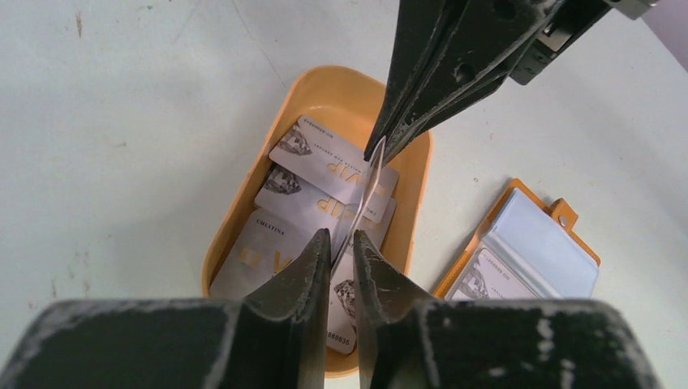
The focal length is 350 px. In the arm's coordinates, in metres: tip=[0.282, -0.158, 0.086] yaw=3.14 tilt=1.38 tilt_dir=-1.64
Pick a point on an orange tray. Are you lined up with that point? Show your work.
Orange tray: pixel (335, 95)
Going straight down, the gripper lands at: (303, 280)
Gap right in the picture ≈ 0.012 m
Gap up in the picture ≈ 0.134 m
Picture right, in the arm's axes = (cos(yaw), sin(yaw)) = (cos(3.14), sin(3.14)) = (-1.000, 0.002)
Picture up, in the arm's axes = (-sin(yaw), cos(yaw)) = (-0.002, -1.000)
Move = gap right · picture right + gap up · picture up = 0.012 · (-1.000, 0.002) + 0.134 · (-0.002, -1.000) = (-0.012, -0.134) m
Goal = tip + move = (0.282, -0.158) + (-0.012, -0.134) = (0.270, -0.292) m
Distance to move = √((-0.012)² + (-0.134)²) = 0.135 m
Lined up (within 0.02 m)? 0.135 ≥ 0.02, so no
